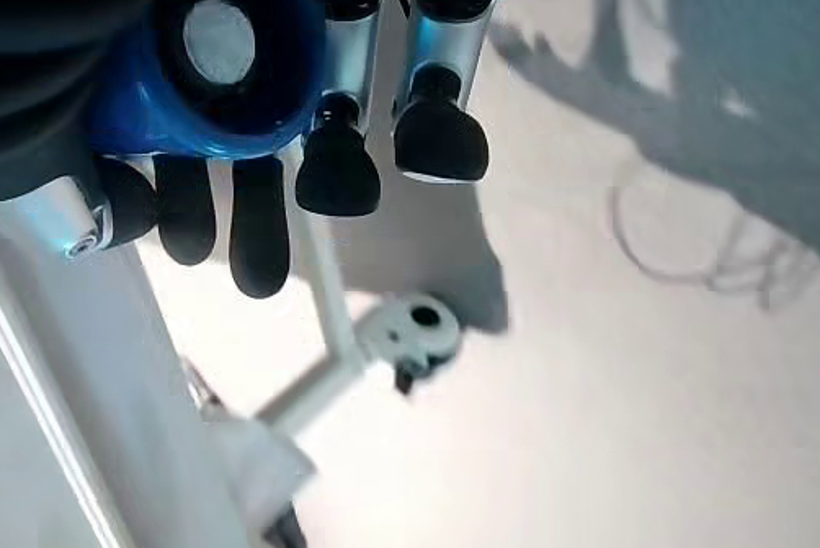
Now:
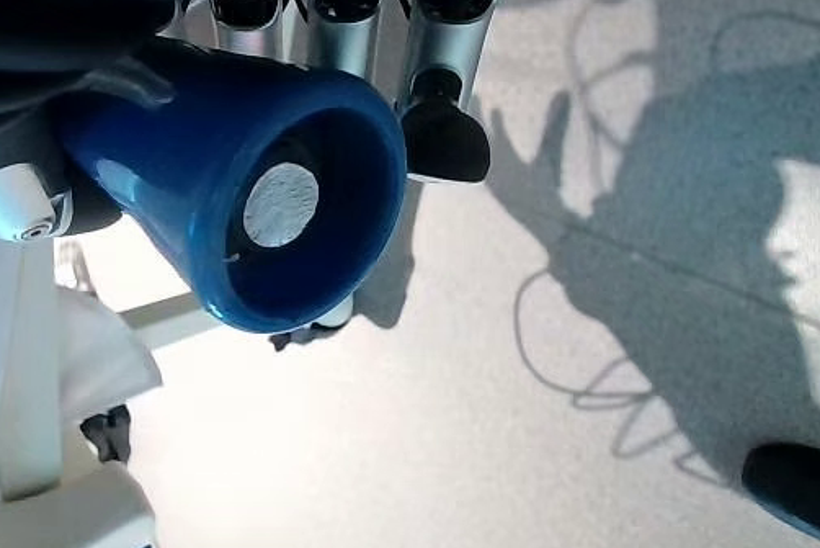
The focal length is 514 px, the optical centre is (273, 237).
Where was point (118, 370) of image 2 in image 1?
[273, 472]
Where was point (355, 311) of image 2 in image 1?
[463, 329]
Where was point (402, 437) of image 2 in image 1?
[569, 436]
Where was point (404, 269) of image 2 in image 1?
[493, 268]
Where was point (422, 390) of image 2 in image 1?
[566, 382]
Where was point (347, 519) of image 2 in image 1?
[551, 539]
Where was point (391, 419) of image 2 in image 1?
[549, 422]
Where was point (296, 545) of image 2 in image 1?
out of view
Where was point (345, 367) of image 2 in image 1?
[480, 387]
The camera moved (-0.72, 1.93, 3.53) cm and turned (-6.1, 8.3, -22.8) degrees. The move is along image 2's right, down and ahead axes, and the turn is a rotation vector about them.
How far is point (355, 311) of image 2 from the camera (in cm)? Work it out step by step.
Same point in image 1: (463, 329)
Lens distortion: small
Corrected for the turn = (463, 329) rotated by (6.1, -8.3, 22.8) degrees = (345, 321)
Shift in x = 345 − 355 = -10 px
Pixels from centre = 345 − 273 = 72 px
Depth = (focal length × move right − pixels from centre × move ahead) / shift = (514 × (-0.72) − 72 × 3.53) / (-10) = (-370.08 − 254.16) / (-10) = -624.24 / (-10) = 62.4 cm
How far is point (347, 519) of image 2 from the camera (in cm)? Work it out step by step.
Same point in image 1: (551, 539)
Lens distortion: small
Corrected for the turn = (551, 539) rotated by (6.1, -8.3, 22.8) degrees = (339, 519)
Shift in x = 339 − 347 = -8 px, too small to triangulate
Depth ≈ 72.2 cm
